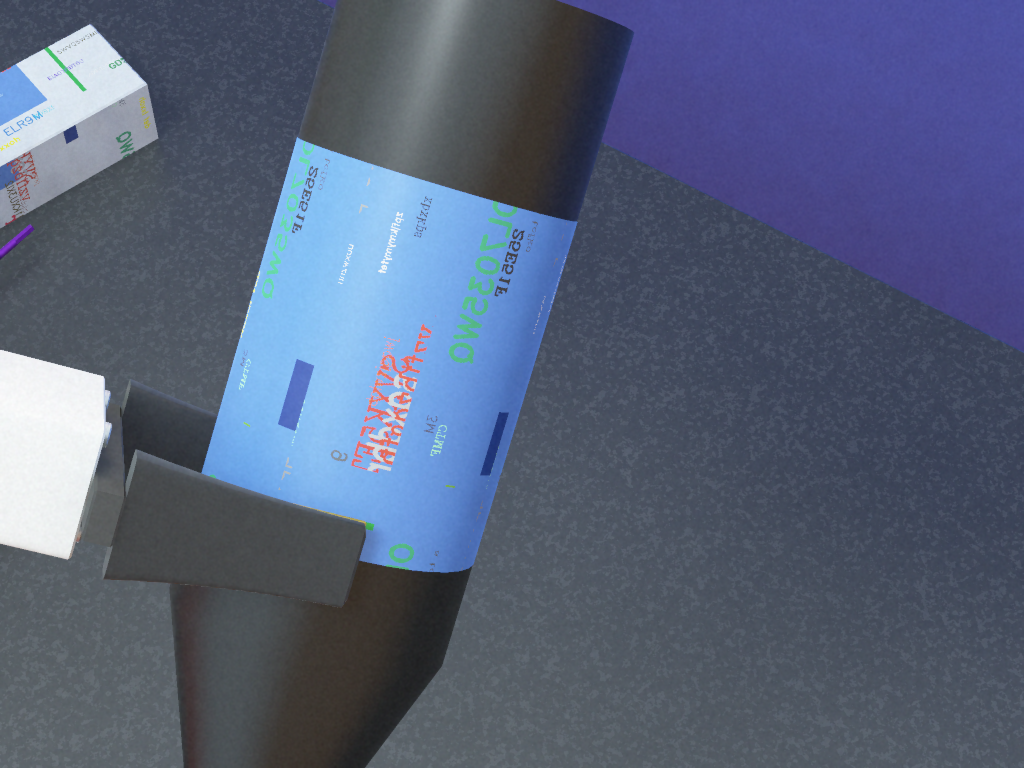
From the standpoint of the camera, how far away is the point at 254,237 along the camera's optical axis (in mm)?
847

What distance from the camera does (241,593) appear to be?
1.302ft

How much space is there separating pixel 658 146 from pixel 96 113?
0.35m

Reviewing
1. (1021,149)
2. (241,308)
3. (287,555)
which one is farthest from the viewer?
(1021,149)

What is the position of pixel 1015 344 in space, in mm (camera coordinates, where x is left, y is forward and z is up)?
(-259, 1029, 20)

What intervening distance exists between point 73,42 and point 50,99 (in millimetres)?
33

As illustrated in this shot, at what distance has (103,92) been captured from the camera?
0.84 m

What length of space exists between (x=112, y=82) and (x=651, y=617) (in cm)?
32.2

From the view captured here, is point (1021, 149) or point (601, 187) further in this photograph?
point (1021, 149)

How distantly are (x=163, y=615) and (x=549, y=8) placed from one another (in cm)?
42.3

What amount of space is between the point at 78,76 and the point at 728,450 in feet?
1.03

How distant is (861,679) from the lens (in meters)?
0.74

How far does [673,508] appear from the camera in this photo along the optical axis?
2.553ft

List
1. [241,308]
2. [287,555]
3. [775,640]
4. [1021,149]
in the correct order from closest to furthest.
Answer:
[287,555] < [775,640] < [241,308] < [1021,149]

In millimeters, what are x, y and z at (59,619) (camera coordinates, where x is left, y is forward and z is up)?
(169, 748, -88)

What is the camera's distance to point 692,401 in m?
0.81

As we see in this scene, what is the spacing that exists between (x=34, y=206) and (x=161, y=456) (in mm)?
436

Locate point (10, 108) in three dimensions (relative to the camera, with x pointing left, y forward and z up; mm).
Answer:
(209, 836, 115)

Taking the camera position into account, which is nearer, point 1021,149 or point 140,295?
point 140,295

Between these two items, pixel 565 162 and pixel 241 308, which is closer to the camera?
pixel 565 162

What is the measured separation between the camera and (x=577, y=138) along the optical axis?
1.297 ft

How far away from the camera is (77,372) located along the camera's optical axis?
431mm

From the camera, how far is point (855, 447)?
0.80 m
